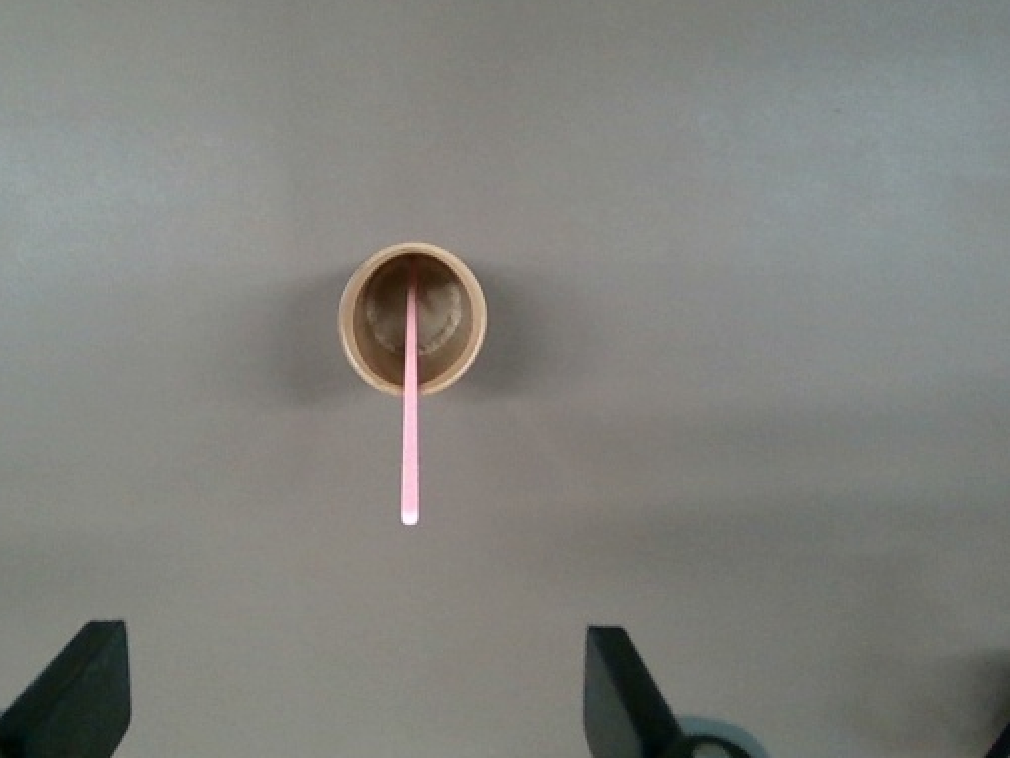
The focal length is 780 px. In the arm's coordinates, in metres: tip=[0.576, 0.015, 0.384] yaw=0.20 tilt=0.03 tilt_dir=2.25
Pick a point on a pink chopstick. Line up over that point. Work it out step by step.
Pink chopstick: at (413, 396)
Spot straight below the gripper: (403, 397)
Gap right in the image ≈ 0.008 m
Gap up in the image ≈ 0.019 m
Image right, in the arm's axes = (cos(yaw), sin(yaw)) = (cos(0.20), sin(0.20)) = (0.980, 0.199)
Image up, in the arm's axes = (-sin(yaw), cos(yaw)) = (-0.199, 0.980)
Move = gap right × image right + gap up × image up = 0.008 × (0.980, 0.199) + 0.019 × (-0.199, 0.980) = (0.004, 0.020) m
New position = tip + move = (0.576, 0.015) + (0.004, 0.020) = (0.580, 0.035) m
Distance to move = √(0.004² + 0.020²) = 0.02040 m
Lined up already (within 0.02 m)? 0.02040 ≥ 0.02, so no
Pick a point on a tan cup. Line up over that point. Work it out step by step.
Tan cup: at (461, 345)
Spot straight below the gripper: (403, 397)
Gap right in the image ≈ 0.036 m
Gap up in the image ≈ 0.042 m
Image right, in the arm's axes = (cos(yaw), sin(yaw)) = (cos(0.20), sin(0.20)) = (0.980, 0.199)
Image up, in the arm's axes = (-sin(yaw), cos(yaw)) = (-0.199, 0.980)
Move = gap right × image right + gap up × image up = 0.036 × (0.980, 0.199) + 0.042 × (-0.199, 0.980) = (0.027, 0.048) m
New position = tip + move = (0.576, 0.015) + (0.027, 0.048) = (0.603, 0.063) m
Distance to move = √(0.027² + 0.048²) = 0.055 m
Lined up already (within 0.02 m)? 0.055 ≥ 0.02, so no
